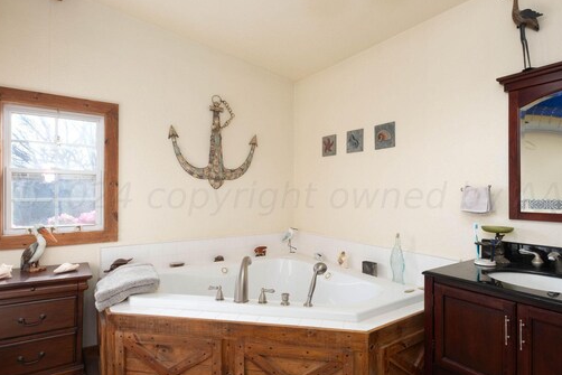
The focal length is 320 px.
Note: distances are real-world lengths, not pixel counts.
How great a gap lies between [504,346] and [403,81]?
6.42 feet

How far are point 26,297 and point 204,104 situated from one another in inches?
81.6

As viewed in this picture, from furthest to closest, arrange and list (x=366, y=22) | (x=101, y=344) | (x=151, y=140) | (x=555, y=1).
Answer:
1. (x=151, y=140)
2. (x=366, y=22)
3. (x=101, y=344)
4. (x=555, y=1)

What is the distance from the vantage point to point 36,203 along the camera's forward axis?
2578 mm

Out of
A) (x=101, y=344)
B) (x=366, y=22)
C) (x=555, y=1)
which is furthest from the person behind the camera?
(x=366, y=22)

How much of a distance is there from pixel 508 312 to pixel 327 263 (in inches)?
73.0

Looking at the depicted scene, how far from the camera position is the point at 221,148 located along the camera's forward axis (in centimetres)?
329

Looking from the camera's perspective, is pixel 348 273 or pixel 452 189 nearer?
pixel 452 189

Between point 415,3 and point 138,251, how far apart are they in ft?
9.62

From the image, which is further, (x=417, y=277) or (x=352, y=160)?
(x=352, y=160)

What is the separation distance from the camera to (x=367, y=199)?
284cm

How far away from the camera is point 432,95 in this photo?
2.33m

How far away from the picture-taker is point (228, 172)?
3.34 m

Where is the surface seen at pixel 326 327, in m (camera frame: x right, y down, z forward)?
(0.25, 0.76, 1.70)

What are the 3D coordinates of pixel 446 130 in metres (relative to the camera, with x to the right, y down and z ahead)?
(1.18, -0.40, 2.24)

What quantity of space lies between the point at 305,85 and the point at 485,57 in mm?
1920

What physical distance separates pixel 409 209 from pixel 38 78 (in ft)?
9.89

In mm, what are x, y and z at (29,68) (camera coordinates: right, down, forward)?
(-1869, -883, 2540)

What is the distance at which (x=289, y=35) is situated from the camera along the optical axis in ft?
9.30

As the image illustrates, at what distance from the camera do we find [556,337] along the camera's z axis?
3.93 ft

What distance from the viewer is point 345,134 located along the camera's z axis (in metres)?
3.08

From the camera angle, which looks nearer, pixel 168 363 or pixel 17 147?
pixel 168 363

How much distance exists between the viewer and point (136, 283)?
214 centimetres
